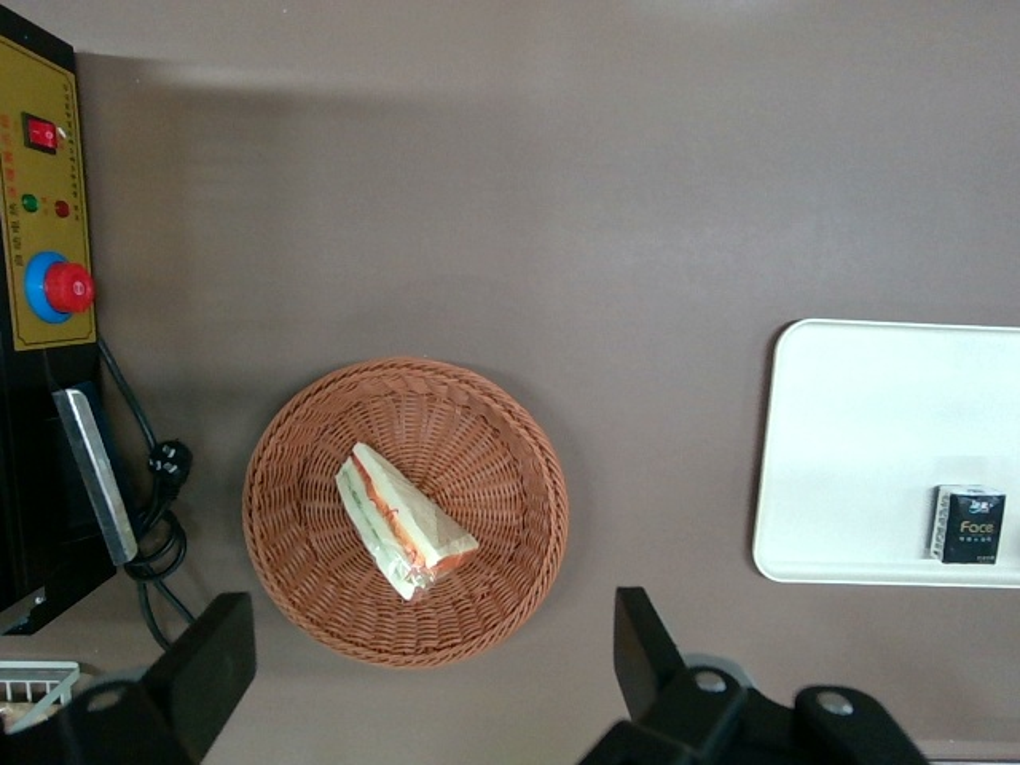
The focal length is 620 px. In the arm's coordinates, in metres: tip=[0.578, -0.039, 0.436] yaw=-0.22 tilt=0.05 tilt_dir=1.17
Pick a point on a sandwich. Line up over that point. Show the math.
Sandwich: at (416, 542)
Spot straight below the gripper: (494, 397)
Error right in the image ≈ -0.063 m
Error up in the image ≈ -0.111 m
Image right, in the arm's axes = (cos(yaw), sin(yaw)) = (cos(-0.22), sin(-0.22)) = (0.976, -0.218)
Image up, in the arm's axes = (-sin(yaw), cos(yaw)) = (0.218, 0.976)
Move = error right * image right + error up * image up = -0.063 * (0.976, -0.218) + (-0.111) * (0.218, 0.976) = (-0.086, -0.095) m
Target = tip + move = (0.578, -0.039) + (-0.086, -0.095) = (0.492, -0.134) m
Length of the move = sqrt((-0.086)^2 + (-0.095)^2) = 0.128 m
Lined up before the move (within 0.02 m)? 0.128 >= 0.02, so no
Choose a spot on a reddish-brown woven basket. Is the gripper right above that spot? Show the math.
Reddish-brown woven basket: at (451, 431)
Spot straight below the gripper: (494, 397)
Error right in the image ≈ -0.042 m
Error up in the image ≈ -0.037 m
Image right, in the arm's axes = (cos(yaw), sin(yaw)) = (cos(-0.22), sin(-0.22)) = (0.976, -0.218)
Image up, in the arm's axes = (-sin(yaw), cos(yaw)) = (0.218, 0.976)
Move = error right * image right + error up * image up = -0.042 * (0.976, -0.218) + (-0.037) * (0.218, 0.976) = (-0.049, -0.027) m
Target = tip + move = (0.578, -0.039) + (-0.049, -0.027) = (0.529, -0.066) m
Length of the move = sqrt((-0.049)^2 + (-0.027)^2) = 0.056 m
Lined up (within 0.02 m)? 0.056 >= 0.02, so no
